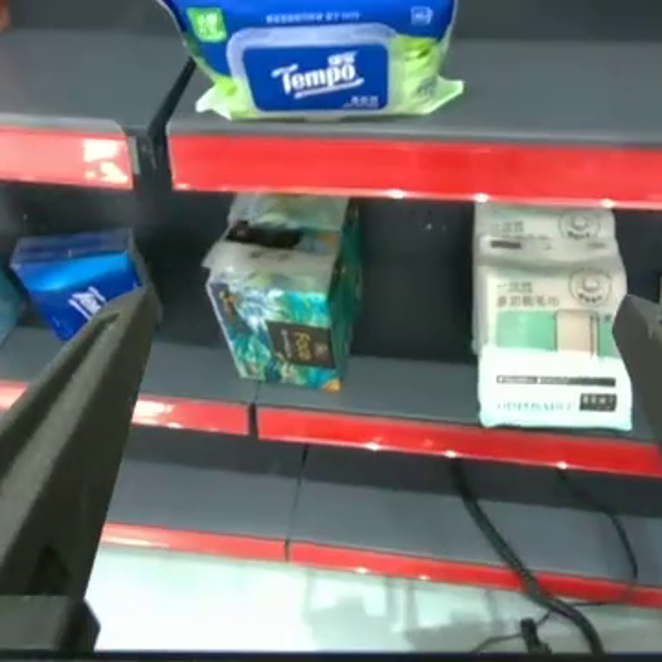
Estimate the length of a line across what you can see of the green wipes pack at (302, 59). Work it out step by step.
Actual size ≈ 15.6 cm
Opposite edges: (195, 59), (442, 59)
Size in the image = 442 - 195 = 247 px
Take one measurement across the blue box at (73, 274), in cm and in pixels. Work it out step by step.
Actual size ≈ 12.9 cm
Opposite edges: (32, 295), (134, 244)
Size in the image = √((134 - 32)² + (295 - 244)²) = 114 px
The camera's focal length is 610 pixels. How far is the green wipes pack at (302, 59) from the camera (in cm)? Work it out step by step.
Depth = focal length × actual size / size in the image = 610 × 15.6 / 247 = 38.5 cm
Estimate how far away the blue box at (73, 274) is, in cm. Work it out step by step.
Depth = focal length × actual size / size in the image = 610 × 12.9 / 114 = 69.0 cm
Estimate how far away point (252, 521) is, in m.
0.93
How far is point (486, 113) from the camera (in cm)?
41.3
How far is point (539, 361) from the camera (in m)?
0.67
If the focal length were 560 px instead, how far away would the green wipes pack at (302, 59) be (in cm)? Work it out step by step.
Depth = focal length × actual size / size in the image = 560 × 15.6 / 247 = 35.4 cm
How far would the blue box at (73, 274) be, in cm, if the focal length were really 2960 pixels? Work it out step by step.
Depth = focal length × actual size / size in the image = 2960 × 12.9 / 114 = 334.9 cm
